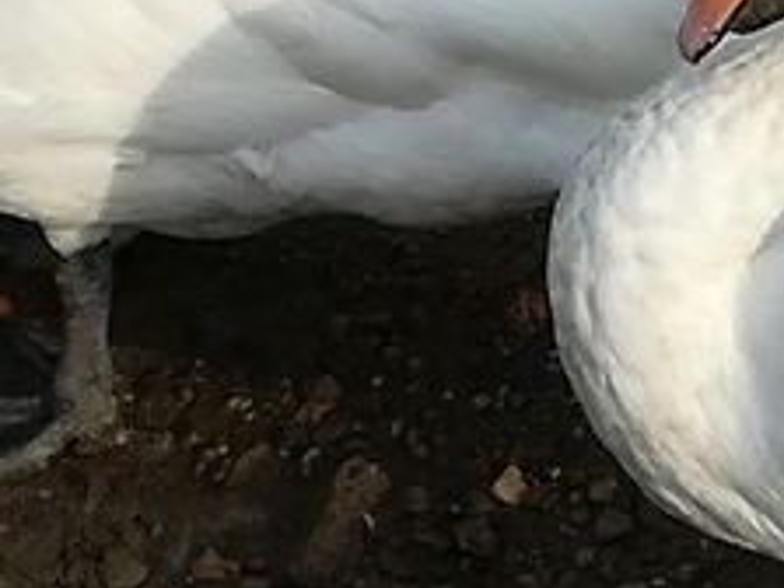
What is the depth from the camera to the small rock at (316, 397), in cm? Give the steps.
Opposite edges: (330, 373), (305, 427)
Physical size across the view ≈ 7.8 cm
Size in pixels = √((330 - 305)² + (427 - 373)²) = 60 px
Focal length ≈ 3450 px
Distance from the camera = focal length · physical size / size in pixels = 3450 · 7.8 / 60 = 448.5 cm
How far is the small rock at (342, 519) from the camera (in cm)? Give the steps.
Opposite edges: (371, 460), (318, 580)
Physical size across the view ≈ 16.8 cm
Size in pixels = √((371 - 318)² + (580 - 460)²) = 131 px
Distance from the camera = focal length · physical size / size in pixels = 3450 · 16.8 / 131 = 442.4 cm
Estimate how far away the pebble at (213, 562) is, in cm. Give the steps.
Opposite edges: (192, 565), (239, 565)
Physical size across the view ≈ 6.0 cm
Size in pixels = 239 - 192 = 47 px
Distance from the camera = focal length · physical size / size in pixels = 3450 · 6.0 / 47 = 440.4 cm
